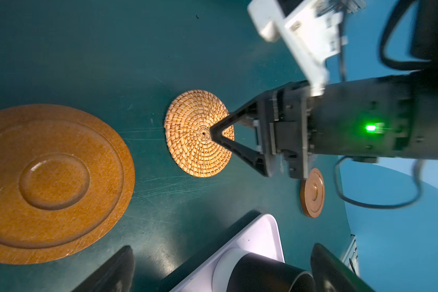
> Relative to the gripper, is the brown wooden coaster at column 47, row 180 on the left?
Yes.
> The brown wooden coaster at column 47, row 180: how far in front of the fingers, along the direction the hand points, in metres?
Around 0.048 m to go.
